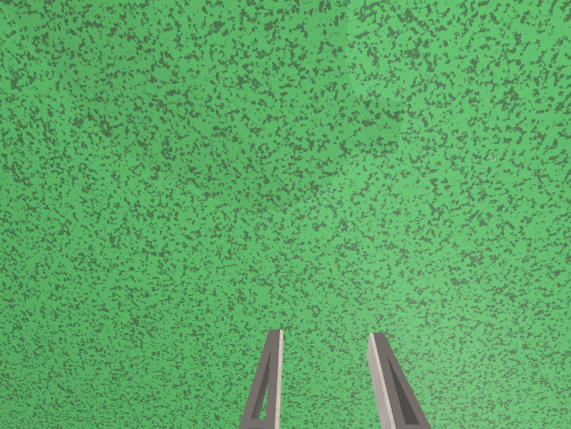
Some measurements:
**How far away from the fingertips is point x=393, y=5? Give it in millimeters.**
137

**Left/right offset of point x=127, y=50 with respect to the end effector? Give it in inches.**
left by 3.4

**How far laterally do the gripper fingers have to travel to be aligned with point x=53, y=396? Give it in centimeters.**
left by 18.3

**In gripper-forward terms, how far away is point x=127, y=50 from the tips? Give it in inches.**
4.4

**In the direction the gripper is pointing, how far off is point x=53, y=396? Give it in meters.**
0.112

